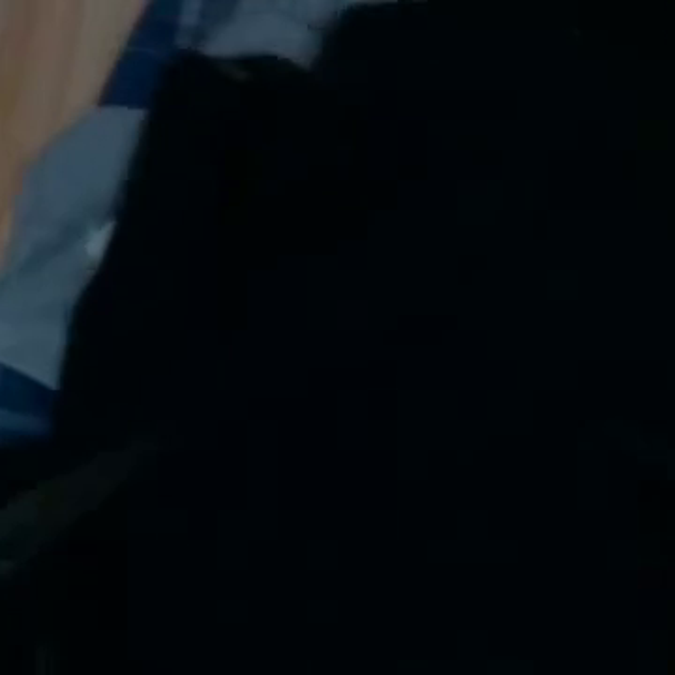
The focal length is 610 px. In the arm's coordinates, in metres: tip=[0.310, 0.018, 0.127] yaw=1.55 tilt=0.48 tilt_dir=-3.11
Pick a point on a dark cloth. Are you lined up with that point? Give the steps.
Dark cloth: at (501, 368)
Spot straight below the gripper: (384, 439)
Offset right in the picture ≈ 0.035 m
Offset up in the picture ≈ 0.021 m
Picture right, in the arm's axes = (cos(yaw), sin(yaw)) = (cos(1.55), sin(1.55)) = (0.021, 1.000)
Picture up, in the arm's axes = (-sin(yaw), cos(yaw)) = (-1.000, 0.021)
Move = offset right × picture right + offset up × picture up = 0.035 × (0.021, 1.000) + 0.021 × (-1.000, 0.021) = (-0.020, 0.035) m
Target = tip + move = (0.310, 0.018) + (-0.020, 0.035) = (0.290, 0.053) m
Distance to move = √((-0.020)² + 0.035²) = 0.040 m
Lined up (within 0.02 m)? 0.040 ≥ 0.02, so no
